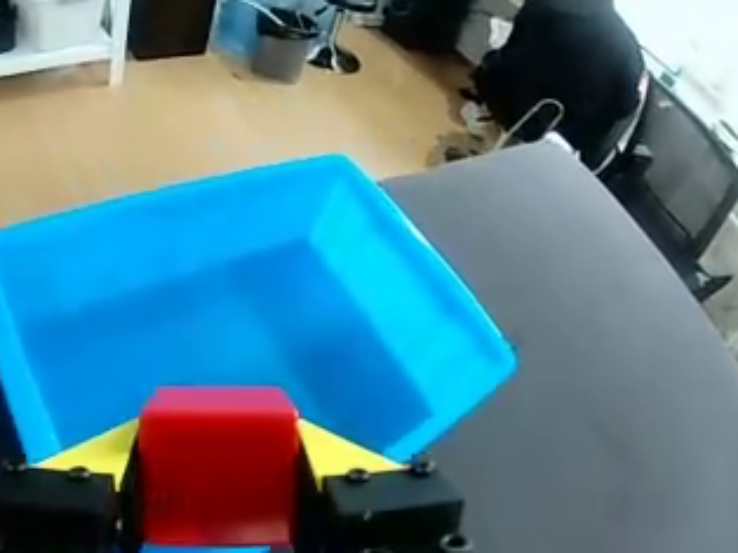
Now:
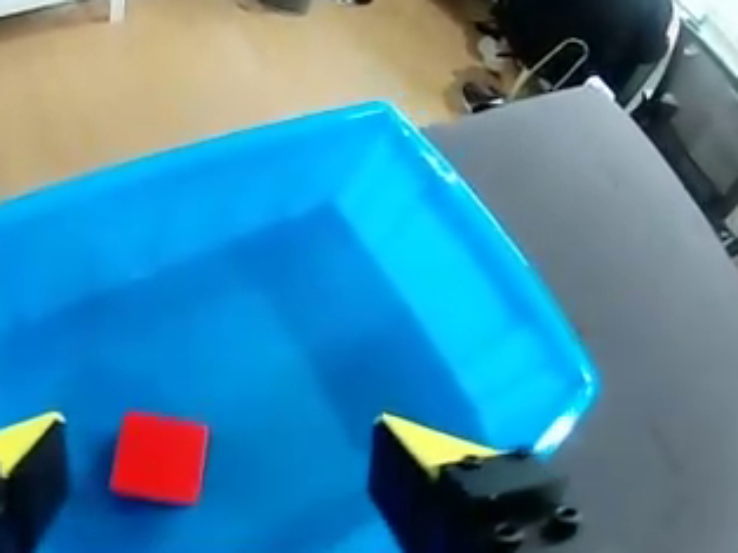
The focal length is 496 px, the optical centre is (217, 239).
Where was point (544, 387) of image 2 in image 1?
[474, 367]
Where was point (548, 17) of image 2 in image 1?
[525, 79]
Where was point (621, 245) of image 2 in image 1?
[567, 276]
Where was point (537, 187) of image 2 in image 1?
[485, 227]
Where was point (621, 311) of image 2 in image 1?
[564, 330]
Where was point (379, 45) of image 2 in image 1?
[365, 112]
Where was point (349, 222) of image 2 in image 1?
[316, 252]
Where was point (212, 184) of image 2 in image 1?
[208, 213]
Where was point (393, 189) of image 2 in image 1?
[349, 222]
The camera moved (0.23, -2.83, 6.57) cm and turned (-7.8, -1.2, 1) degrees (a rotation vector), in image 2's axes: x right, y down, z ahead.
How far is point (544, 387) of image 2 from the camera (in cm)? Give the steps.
Match in image 1: (474, 367)
Lens distortion: too large to triangulate
Depth ≈ 17.2 cm
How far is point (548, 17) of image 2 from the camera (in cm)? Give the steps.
Match in image 1: (525, 79)
Lens distortion: too large to triangulate
Depth ≈ 123.1 cm
